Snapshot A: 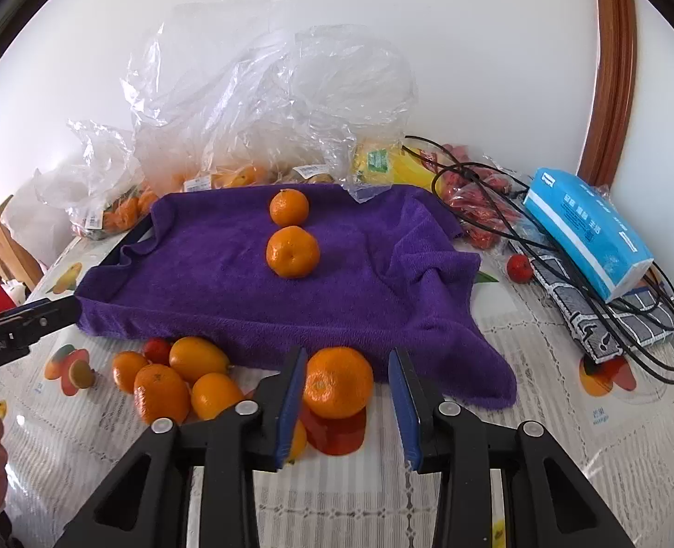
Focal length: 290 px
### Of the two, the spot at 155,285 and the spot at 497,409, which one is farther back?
spot at 155,285

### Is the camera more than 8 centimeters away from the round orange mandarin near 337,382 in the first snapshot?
Yep.

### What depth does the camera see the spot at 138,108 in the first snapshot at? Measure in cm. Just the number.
18.6

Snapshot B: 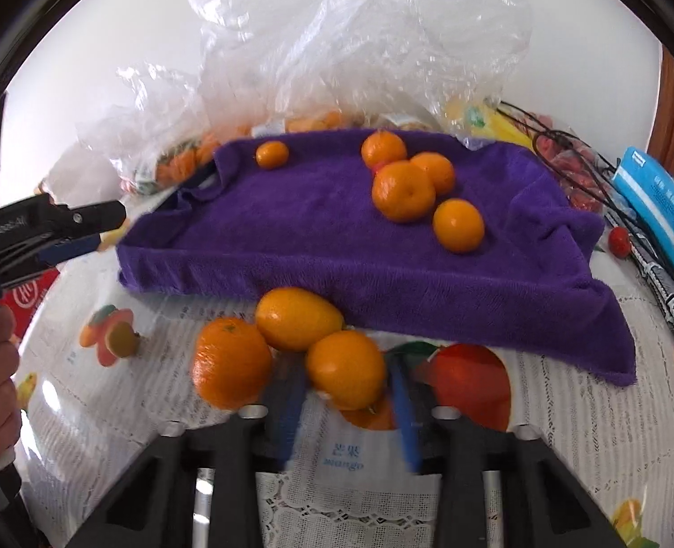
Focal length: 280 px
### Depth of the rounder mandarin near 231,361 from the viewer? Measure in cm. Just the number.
10.0

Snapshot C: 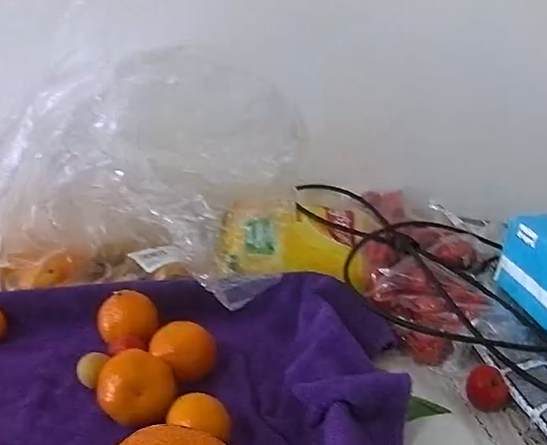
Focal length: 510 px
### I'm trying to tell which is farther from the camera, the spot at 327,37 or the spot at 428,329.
spot at 327,37

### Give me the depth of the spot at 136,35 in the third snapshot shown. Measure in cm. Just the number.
43.5

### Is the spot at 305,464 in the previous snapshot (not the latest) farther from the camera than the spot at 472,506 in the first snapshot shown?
Yep.

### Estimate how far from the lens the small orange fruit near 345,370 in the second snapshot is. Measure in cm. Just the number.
9.8

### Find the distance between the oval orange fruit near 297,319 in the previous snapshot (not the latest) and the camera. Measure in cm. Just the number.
12.1

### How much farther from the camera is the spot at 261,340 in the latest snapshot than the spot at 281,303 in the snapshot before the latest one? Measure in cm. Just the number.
21.7

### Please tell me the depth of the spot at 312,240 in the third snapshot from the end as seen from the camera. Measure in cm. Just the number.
22.9

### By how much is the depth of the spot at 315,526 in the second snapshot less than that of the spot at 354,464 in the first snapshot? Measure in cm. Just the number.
5.6

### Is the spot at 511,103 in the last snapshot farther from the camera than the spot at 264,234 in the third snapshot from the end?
Yep.

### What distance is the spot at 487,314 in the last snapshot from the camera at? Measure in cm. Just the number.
32.3

